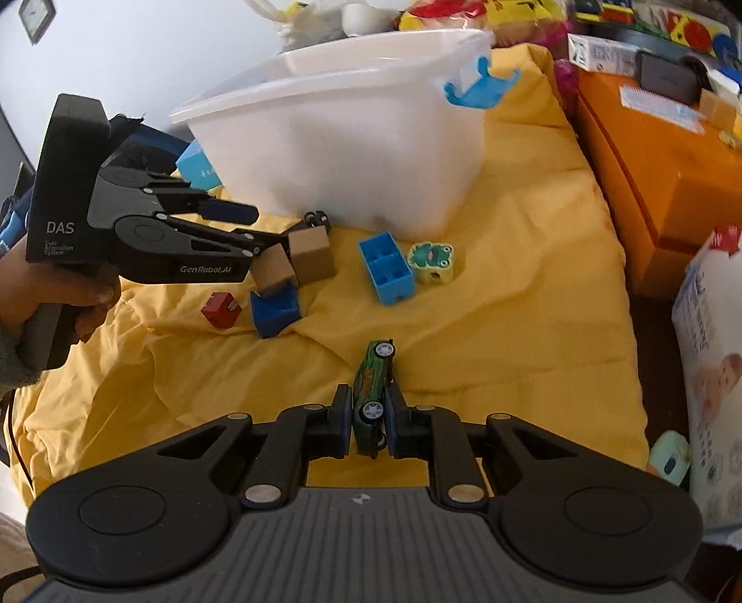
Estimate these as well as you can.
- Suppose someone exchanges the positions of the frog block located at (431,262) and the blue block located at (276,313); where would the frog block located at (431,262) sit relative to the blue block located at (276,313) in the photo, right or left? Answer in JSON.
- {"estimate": "left"}
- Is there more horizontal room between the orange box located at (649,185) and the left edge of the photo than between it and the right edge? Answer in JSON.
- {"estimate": "yes"}
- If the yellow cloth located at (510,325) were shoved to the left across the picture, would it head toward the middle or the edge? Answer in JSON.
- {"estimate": "the middle"}
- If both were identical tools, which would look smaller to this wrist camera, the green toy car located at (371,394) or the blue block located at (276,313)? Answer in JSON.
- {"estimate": "the blue block"}
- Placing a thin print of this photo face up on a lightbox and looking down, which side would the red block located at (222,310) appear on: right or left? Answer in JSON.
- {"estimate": "left"}
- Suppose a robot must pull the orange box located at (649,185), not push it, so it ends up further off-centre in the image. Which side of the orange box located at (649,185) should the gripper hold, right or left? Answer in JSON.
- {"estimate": "right"}
